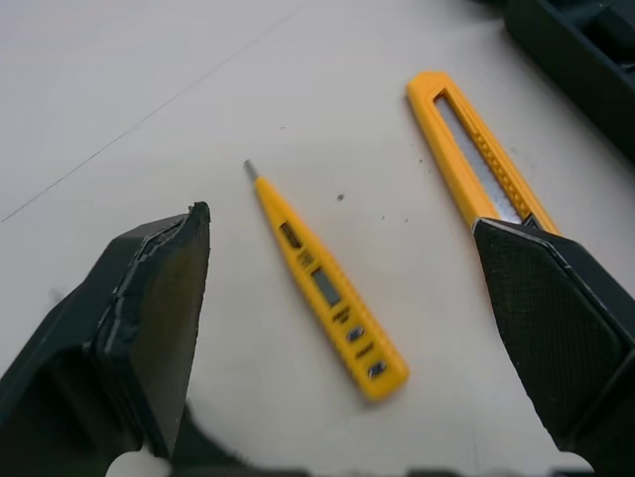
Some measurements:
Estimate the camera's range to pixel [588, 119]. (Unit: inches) About 7.8 inches.
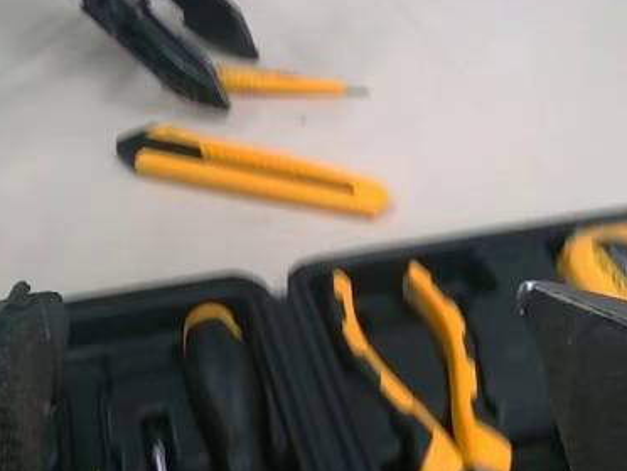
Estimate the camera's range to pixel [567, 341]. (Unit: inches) About 3.6 inches.
